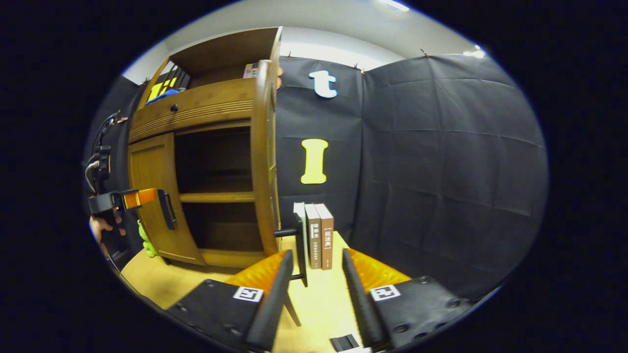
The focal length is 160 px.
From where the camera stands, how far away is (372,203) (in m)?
1.03

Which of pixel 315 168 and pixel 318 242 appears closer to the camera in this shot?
pixel 318 242

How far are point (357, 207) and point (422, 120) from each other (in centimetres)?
84.2

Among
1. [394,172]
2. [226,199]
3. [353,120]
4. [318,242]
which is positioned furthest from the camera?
[353,120]

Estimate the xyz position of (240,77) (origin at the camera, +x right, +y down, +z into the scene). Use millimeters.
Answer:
(-417, -652, 622)

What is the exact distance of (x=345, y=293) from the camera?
1.303ft

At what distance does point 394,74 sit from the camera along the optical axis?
80.0cm

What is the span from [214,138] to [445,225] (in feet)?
4.17

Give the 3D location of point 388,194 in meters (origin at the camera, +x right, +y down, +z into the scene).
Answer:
(0.464, 0.100, 0.913)

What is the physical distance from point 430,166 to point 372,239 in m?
0.70

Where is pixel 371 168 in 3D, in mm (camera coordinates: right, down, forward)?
(390, -91, 1044)

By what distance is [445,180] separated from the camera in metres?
0.59

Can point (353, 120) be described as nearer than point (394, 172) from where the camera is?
No

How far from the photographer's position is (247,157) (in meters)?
0.72

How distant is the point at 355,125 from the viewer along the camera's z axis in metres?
1.08

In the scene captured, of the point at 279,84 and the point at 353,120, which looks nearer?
the point at 279,84

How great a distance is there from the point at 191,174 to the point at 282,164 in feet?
1.83

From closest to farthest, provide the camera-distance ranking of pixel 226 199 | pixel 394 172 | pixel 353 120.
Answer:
pixel 226 199, pixel 394 172, pixel 353 120

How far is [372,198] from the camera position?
1038 mm

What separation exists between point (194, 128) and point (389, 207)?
105.8cm

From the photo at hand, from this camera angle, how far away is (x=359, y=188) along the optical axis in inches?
45.18

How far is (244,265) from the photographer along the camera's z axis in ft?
1.39

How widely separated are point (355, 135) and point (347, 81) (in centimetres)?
54.9
